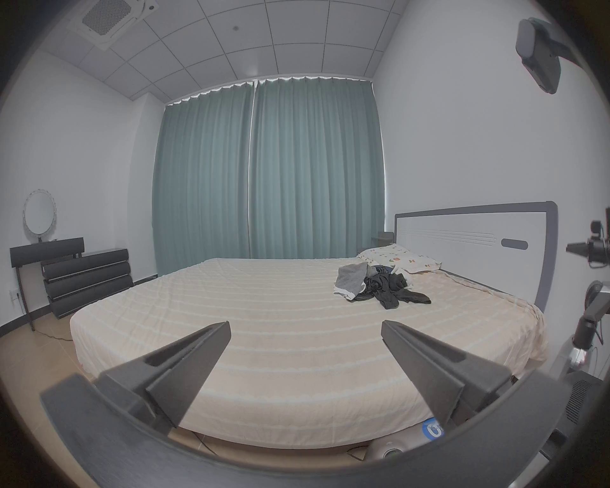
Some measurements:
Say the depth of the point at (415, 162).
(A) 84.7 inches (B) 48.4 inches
(B) 48.4 inches
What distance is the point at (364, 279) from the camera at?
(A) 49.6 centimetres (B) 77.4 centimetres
(B) 77.4 centimetres
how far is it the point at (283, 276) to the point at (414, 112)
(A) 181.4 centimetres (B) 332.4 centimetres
(A) 181.4 centimetres
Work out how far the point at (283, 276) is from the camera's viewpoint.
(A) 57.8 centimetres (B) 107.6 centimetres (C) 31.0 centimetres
(B) 107.6 centimetres
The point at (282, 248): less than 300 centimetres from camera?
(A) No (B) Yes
(B) Yes
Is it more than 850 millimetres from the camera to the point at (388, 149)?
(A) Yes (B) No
(A) Yes
